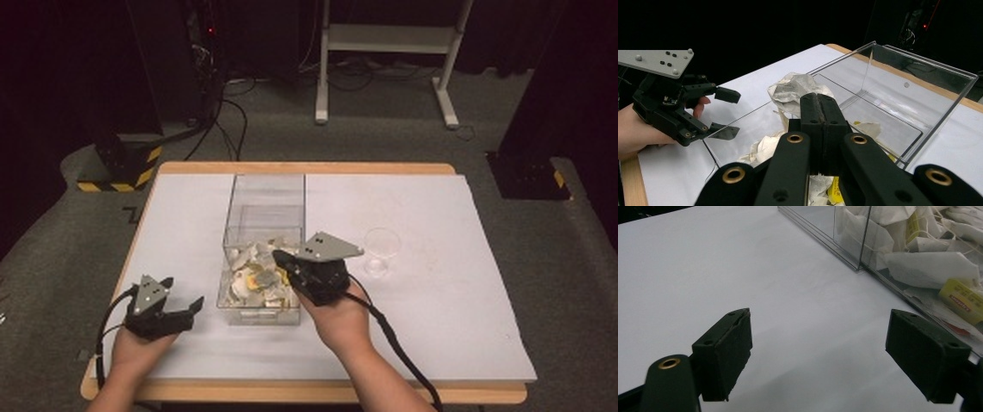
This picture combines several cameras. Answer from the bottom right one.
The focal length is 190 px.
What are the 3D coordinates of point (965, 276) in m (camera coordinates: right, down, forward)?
(0.092, -0.019, 0.104)

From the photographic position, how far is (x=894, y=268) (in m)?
0.14

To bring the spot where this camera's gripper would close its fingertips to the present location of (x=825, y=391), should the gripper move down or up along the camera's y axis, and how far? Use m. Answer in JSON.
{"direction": "down", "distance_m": 0.042}

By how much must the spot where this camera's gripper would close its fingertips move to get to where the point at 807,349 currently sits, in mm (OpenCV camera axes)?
(-5, 21, 17)

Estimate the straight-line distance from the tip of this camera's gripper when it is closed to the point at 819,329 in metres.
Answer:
0.03

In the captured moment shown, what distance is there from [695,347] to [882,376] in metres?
0.10

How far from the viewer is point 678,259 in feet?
0.71

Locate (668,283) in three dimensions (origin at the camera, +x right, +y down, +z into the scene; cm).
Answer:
(-13.5, -2.6, 18.9)

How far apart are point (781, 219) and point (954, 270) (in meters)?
0.22

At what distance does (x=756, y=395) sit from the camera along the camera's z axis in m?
0.11

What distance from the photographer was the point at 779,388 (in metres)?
0.12

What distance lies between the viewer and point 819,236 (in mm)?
222

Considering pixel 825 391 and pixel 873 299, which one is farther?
pixel 873 299

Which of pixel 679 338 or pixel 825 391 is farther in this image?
pixel 679 338

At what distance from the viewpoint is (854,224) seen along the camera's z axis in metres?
0.15

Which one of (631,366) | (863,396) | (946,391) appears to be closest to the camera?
(946,391)

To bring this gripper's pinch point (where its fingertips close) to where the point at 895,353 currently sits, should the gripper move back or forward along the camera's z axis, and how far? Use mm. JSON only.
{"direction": "back", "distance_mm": 27}

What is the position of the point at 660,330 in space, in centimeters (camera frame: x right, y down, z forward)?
(-11.4, 1.8, 15.0)

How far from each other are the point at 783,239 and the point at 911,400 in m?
0.20

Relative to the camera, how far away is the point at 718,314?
0.16 metres

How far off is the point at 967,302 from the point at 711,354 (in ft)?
0.46

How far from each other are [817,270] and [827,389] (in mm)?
115

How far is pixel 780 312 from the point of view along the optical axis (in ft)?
0.51

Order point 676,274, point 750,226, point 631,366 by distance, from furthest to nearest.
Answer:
point 750,226, point 676,274, point 631,366

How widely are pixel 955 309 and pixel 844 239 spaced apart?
105 millimetres

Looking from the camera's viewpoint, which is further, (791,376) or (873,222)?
(873,222)

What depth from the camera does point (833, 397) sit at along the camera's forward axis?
0.360 ft
